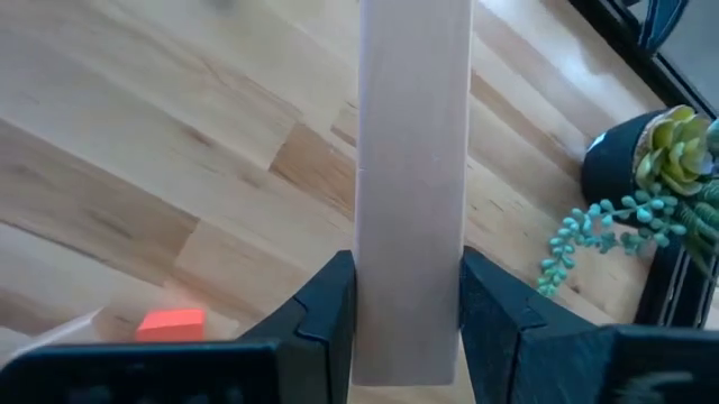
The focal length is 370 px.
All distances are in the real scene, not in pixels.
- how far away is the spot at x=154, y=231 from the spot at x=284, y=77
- roughly 12.1 centimetres
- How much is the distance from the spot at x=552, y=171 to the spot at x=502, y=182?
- roughly 5.8 centimetres
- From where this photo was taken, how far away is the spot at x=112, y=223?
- roughly 19.5 centimetres
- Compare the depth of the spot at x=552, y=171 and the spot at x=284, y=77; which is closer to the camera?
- the spot at x=284, y=77
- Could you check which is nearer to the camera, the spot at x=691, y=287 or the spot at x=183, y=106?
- the spot at x=183, y=106
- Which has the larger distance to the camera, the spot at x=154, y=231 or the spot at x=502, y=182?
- the spot at x=502, y=182
